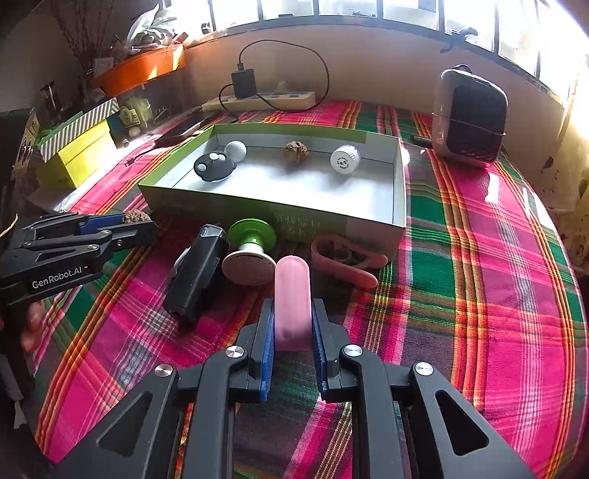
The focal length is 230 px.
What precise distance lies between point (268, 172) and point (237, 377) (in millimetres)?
213

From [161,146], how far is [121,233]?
299 millimetres

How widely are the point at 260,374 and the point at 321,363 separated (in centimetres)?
2.1

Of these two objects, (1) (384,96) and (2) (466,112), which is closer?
(2) (466,112)

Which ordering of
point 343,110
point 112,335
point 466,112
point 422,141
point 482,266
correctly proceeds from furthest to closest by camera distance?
point 343,110, point 422,141, point 466,112, point 482,266, point 112,335

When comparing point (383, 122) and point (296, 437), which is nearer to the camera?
point (296, 437)

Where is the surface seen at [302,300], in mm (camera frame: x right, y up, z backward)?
(4, -29, -108)

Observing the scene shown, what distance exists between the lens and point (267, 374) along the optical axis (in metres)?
0.073

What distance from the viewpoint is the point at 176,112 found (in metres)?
0.531

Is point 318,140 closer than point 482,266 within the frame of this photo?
No

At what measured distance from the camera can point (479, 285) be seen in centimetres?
13.6

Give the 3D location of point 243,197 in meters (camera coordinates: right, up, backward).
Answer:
(-0.035, 0.029, -0.157)

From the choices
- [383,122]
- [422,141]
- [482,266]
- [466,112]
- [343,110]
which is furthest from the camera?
[343,110]

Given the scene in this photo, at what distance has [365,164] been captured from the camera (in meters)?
0.244

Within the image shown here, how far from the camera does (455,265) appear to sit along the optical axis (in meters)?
0.150

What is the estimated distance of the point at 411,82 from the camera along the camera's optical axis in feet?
1.254

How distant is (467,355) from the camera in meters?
0.103

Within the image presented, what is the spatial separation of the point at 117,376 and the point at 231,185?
205 millimetres

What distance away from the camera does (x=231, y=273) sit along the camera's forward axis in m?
0.140

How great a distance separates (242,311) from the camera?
0.459 ft

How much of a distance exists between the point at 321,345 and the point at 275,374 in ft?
0.163

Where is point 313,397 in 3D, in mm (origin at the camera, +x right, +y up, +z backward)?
(10, -83, -102)

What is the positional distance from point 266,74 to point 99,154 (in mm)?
441
